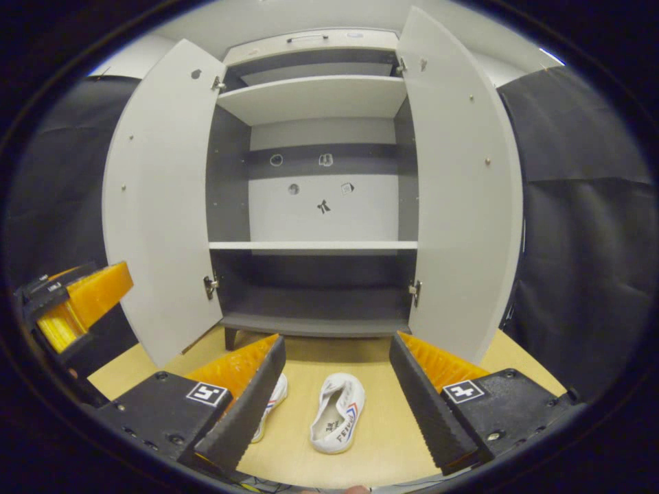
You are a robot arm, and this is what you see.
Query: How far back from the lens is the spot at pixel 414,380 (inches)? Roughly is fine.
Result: 3
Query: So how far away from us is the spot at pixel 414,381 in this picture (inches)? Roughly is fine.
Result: 3
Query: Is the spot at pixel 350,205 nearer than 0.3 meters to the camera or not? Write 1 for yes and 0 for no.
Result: 0
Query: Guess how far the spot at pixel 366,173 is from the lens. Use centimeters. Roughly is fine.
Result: 58
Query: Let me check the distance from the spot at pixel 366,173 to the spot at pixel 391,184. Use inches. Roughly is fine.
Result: 3
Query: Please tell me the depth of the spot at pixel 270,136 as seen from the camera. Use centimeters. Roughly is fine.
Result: 58
